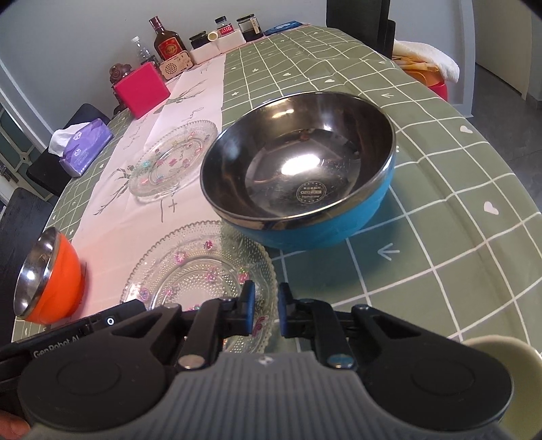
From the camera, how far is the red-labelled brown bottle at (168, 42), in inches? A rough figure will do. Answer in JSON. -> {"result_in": 27}
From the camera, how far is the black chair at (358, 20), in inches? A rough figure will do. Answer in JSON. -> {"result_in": 16}
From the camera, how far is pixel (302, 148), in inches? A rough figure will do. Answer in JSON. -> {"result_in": 7}
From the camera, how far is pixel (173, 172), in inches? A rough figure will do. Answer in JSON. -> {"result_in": 13}
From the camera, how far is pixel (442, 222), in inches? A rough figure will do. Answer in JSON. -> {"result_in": 6}
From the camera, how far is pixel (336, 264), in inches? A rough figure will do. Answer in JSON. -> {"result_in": 7}
